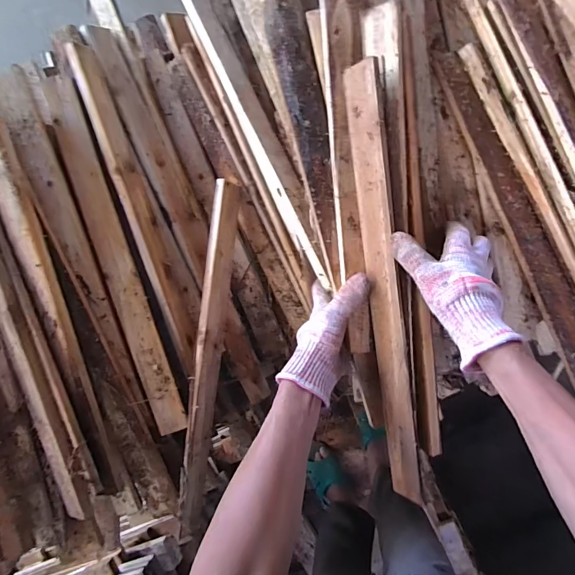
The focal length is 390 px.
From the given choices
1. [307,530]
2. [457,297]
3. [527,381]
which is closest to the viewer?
[527,381]

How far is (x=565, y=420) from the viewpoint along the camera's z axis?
30.8cm

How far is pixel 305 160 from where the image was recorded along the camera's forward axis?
0.450 m

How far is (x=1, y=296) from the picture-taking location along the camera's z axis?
477 millimetres

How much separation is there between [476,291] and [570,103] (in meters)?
0.256

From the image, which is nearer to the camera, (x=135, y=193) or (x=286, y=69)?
(x=286, y=69)

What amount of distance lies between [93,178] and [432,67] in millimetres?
457

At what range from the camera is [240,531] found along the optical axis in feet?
1.074

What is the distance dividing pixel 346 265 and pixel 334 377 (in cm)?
13.0

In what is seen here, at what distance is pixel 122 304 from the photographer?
0.528 metres

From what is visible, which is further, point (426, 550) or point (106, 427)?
point (426, 550)

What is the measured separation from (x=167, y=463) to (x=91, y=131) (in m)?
0.465

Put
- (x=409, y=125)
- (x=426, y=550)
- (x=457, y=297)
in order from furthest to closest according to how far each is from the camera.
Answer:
(x=426, y=550) → (x=409, y=125) → (x=457, y=297)

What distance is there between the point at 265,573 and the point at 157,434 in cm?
28.4

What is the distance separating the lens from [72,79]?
51.9 cm

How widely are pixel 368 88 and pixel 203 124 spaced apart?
0.269 meters

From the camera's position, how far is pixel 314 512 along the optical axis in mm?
1083

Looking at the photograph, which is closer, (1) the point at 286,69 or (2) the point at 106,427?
(1) the point at 286,69

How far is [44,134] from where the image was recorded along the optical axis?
0.500 meters

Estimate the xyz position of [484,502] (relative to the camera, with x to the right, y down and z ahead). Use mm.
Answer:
(760, 827, 1500)

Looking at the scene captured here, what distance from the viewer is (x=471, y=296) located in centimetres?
37.1

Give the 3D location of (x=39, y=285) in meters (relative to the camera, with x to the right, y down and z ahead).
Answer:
(-0.308, -0.002, 0.485)

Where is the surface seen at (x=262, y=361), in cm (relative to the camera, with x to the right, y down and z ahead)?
(-4.1, 12.0, 62.9)
